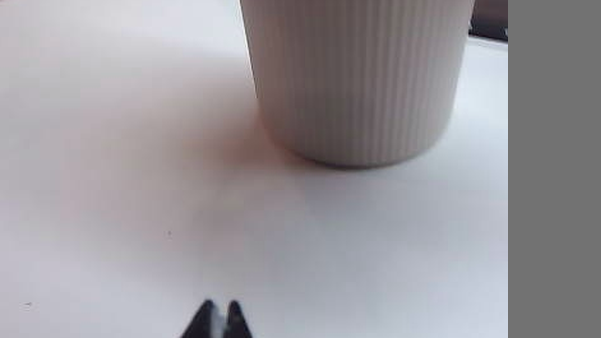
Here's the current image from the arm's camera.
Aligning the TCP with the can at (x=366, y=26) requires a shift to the right.
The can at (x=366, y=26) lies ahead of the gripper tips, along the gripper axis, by 32.1 cm.
